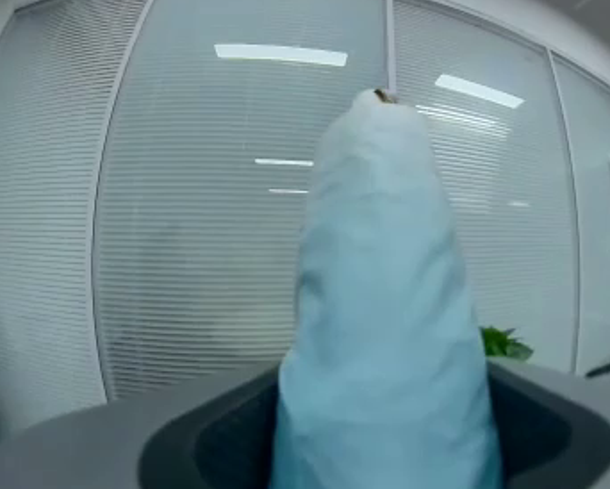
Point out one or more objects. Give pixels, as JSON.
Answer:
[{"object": "umbrella", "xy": [380, 397]}]

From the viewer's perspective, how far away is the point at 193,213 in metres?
0.916

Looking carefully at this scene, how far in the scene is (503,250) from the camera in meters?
0.940

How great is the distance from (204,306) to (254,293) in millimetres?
174

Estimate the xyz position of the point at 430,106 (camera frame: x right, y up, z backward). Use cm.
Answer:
(50.5, 58.8, -95.4)

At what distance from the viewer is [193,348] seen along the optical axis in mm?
900

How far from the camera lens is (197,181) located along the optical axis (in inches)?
36.23

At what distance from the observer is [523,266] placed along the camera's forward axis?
0.942 m

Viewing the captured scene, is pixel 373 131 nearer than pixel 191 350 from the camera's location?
Yes

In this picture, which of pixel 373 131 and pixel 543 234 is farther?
pixel 543 234

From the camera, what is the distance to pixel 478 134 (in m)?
0.958

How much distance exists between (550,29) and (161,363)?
9.395ft

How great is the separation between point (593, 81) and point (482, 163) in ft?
4.975

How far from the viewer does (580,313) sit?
93.7 cm

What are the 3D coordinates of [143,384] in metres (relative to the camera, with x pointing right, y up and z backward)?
(-0.593, -0.493, -0.890)

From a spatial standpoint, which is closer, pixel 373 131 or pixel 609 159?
pixel 373 131

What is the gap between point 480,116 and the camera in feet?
3.155

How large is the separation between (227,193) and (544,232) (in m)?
1.398
